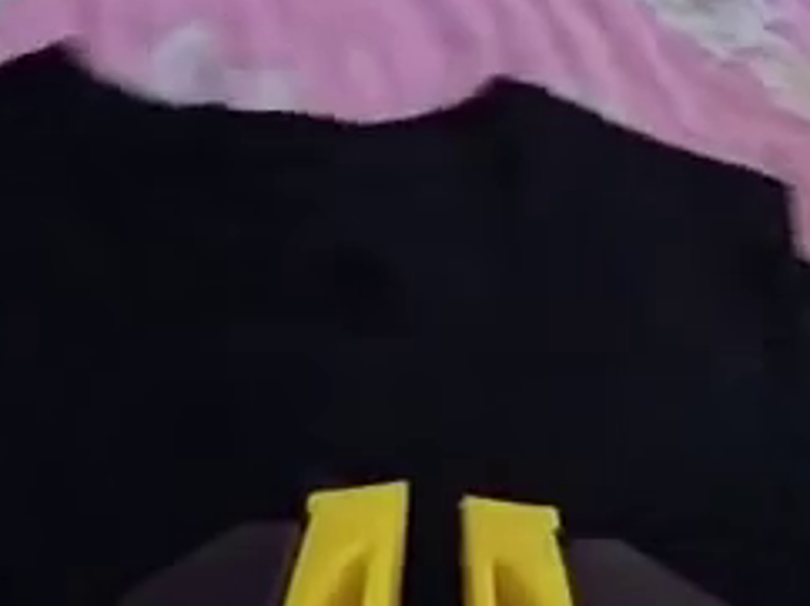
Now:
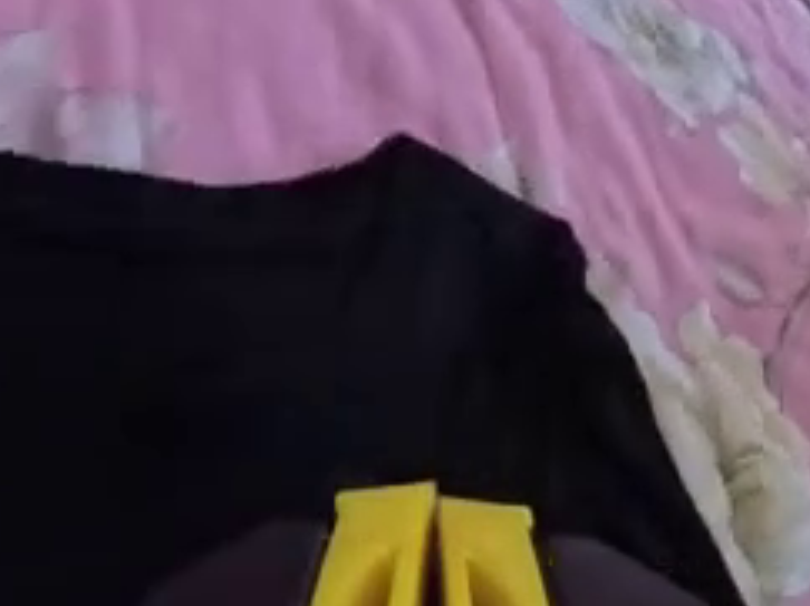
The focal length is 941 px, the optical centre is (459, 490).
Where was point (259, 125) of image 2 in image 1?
[376, 83]
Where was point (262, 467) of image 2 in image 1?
[409, 322]
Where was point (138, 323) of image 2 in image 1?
[307, 224]
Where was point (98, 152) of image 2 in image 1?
[267, 103]
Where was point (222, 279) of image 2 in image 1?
[364, 192]
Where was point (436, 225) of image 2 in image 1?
[546, 143]
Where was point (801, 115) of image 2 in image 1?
out of view
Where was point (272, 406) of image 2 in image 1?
[412, 280]
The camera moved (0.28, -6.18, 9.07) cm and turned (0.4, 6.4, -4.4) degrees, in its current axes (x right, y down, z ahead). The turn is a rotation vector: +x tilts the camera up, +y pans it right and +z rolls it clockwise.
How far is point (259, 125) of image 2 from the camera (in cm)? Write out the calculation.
Match in image 1: (376, 83)
Lens distortion: too large to triangulate
Depth ≈ 34.3 cm
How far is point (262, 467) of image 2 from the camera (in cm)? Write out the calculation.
Match in image 1: (409, 322)
Lens distortion: small
With the camera's turn undone = (409, 322) rotated by (-0.4, -6.4, 4.4) degrees = (316, 319)
Parallax in y = 319 - 467 = -148 px
Pixels from centre = 319 - 490 = -171 px
Depth = (focal length × move down - pixels from centre × move ahead) / parallax = (941 × (-6.18) - (-171) × 9.07) / (-148) = (-5815.38 - (-1550.97)) / (-148) = -4264.41 / (-148) = 28.8 cm
